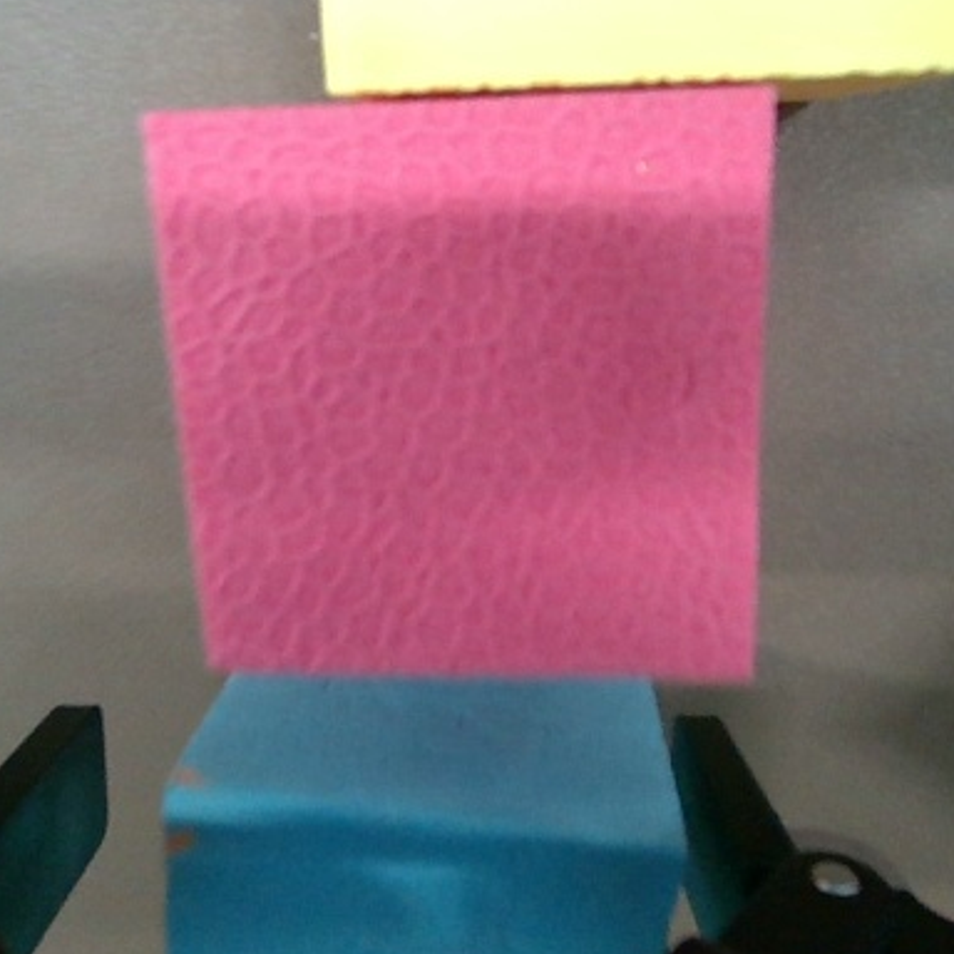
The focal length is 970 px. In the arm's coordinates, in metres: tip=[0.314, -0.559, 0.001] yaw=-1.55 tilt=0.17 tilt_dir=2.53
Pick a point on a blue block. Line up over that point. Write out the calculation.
Blue block: at (418, 835)
Going straight down, the gripper lands at: (397, 734)
Offset right in the picture ≈ 0.012 m
Offset up in the picture ≈ 0.024 m (measured in the arm's xy plane; from this camera angle, the point appears below the landing spot)
Picture right, in the arm's axes = (cos(yaw), sin(yaw)) = (cos(-1.55), sin(-1.55)) = (0.021, -1.000)
Picture up, in the arm's axes = (-sin(yaw), cos(yaw)) = (1.000, 0.021)
Move = offset right · picture right + offset up · picture up = 0.012 · (0.021, -1.000) + 0.024 · (1.000, 0.021) = (0.024, -0.011) m
New position = tip + move = (0.314, -0.559) + (0.024, -0.011) = (0.338, -0.570) m
Distance to move = √(0.024² + (-0.011)²) = 0.026 m
Lined up to begin with (within 0.02 m)? 0.026 ≥ 0.02, so no
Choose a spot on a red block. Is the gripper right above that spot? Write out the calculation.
Red block: at (455, 388)
Going straight down, the gripper lands at: (397, 734)
Offset right in the picture ≈ 0.019 m
Offset up in the picture ≈ 0.077 m
Picture right, in the arm's axes = (cos(yaw), sin(yaw)) = (cos(-1.55), sin(-1.55)) = (0.021, -1.000)
Picture up, in the arm's axes = (-sin(yaw), cos(yaw)) = (1.000, 0.021)
Move = offset right · picture right + offset up · picture up = 0.019 · (0.021, -1.000) + 0.077 · (1.000, 0.021) = (0.077, -0.017) m
New position = tip + move = (0.314, -0.559) + (0.077, -0.017) = (0.391, -0.576) m
Distance to move = √(0.077² + (-0.017)²) = 0.079 m
Lined up (within 0.02 m)? 0.079 ≥ 0.02, so no
